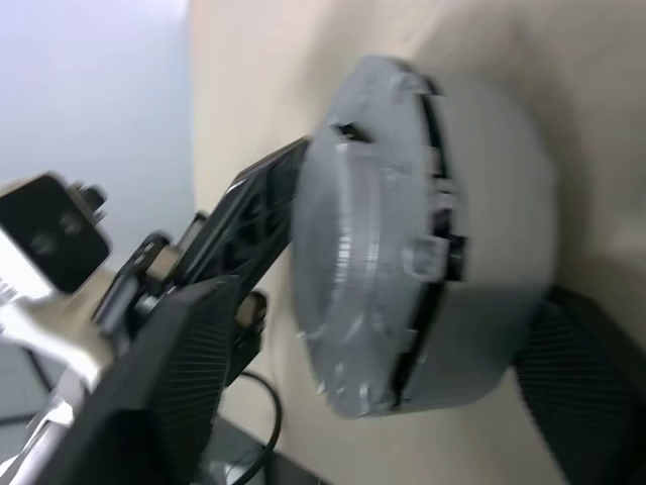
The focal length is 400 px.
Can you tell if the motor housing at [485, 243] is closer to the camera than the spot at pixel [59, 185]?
yes
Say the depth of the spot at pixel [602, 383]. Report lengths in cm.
The camera is 6.3 centimeters from the spot at pixel [602, 383].
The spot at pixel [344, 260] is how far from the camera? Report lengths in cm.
Depth: 7.7 centimeters.
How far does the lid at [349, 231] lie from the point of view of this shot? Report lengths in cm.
It's 7.5 centimeters away.
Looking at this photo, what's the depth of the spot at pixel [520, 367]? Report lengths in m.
Maybe 0.077 meters.
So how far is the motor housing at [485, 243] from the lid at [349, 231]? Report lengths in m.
0.024 meters or so.
